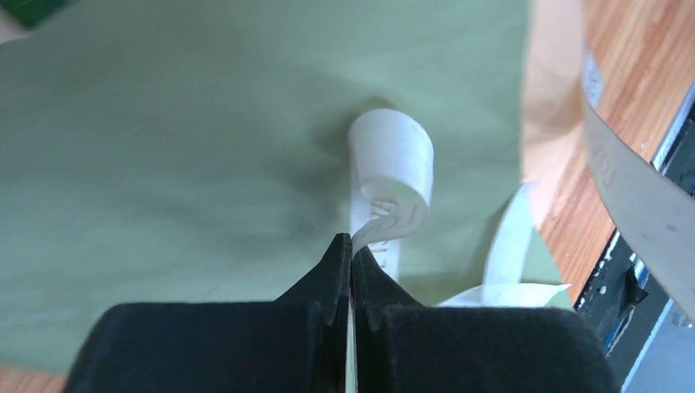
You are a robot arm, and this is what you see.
<question>What is the distance between the camera and the paper at column 163, row 164 in cm? Use a full sentence.</question>
<answer>The paper at column 163, row 164 lies at roughly 13.6 cm from the camera.</answer>
<question>Is the point at column 1, row 164 farther from the camera than the point at column 493, row 76, or is it the other way around? Use a full sentence.</question>
<answer>Of the point at column 1, row 164 and the point at column 493, row 76, the one sitting further away is the point at column 493, row 76.</answer>
<question>What's the camera's distance to the point at column 570, row 200 in cm? Use a full sentence.</question>
<answer>By my estimate, the point at column 570, row 200 is 27.8 cm from the camera.</answer>
<question>Can you tell how far the point at column 612, row 264 is from the camera in cm? Use a full sentence.</question>
<answer>The point at column 612, row 264 lies at roughly 31.6 cm from the camera.</answer>
<question>In this image, is the point at column 438, row 108 over 50 cm away from the camera?</question>
<answer>no</answer>
<question>Depth to the point at column 267, row 234, please. (Unit: cm) Use a full sentence.</question>
<answer>By my estimate, the point at column 267, row 234 is 16.5 cm from the camera.</answer>
<question>What distance is the point at column 130, row 215 from the camera at in cm? Use a full sentence.</question>
<answer>The z-distance from the camera to the point at column 130, row 215 is 13.8 cm.</answer>
<question>For the log: distance between the paper at column 163, row 164 and the point at column 570, row 200 in cm? Use a full sentence.</question>
<answer>The paper at column 163, row 164 and the point at column 570, row 200 are 28.3 cm apart.</answer>
